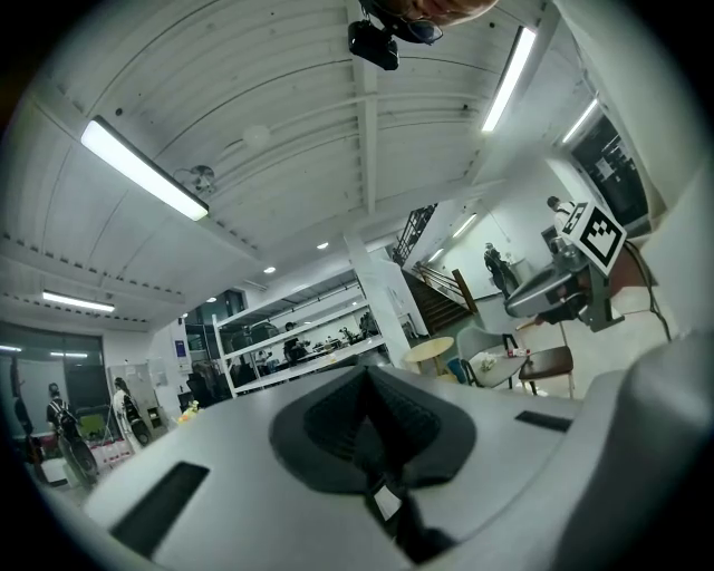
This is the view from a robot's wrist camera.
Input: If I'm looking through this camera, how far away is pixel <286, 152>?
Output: 1.275 meters
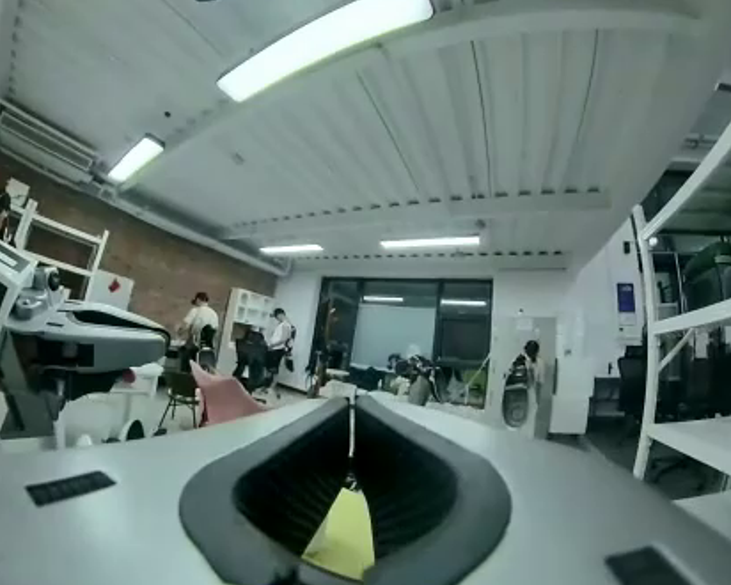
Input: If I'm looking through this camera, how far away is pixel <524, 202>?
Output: 2.517 meters
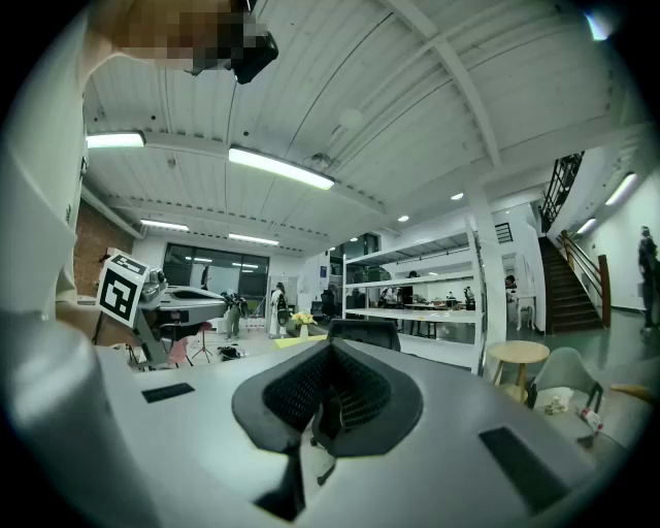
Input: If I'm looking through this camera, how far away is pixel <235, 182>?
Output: 2.093 meters
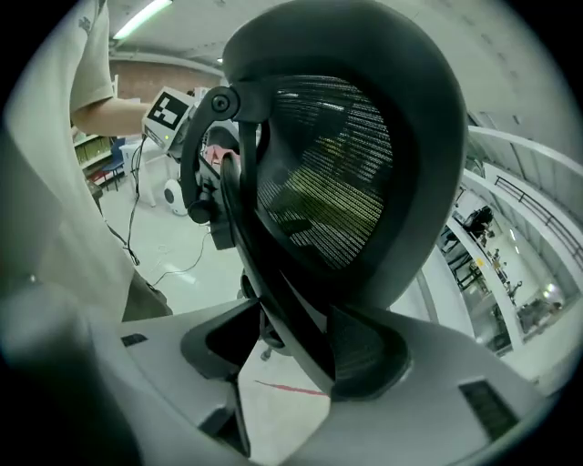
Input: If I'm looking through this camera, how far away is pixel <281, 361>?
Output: 0.778 meters
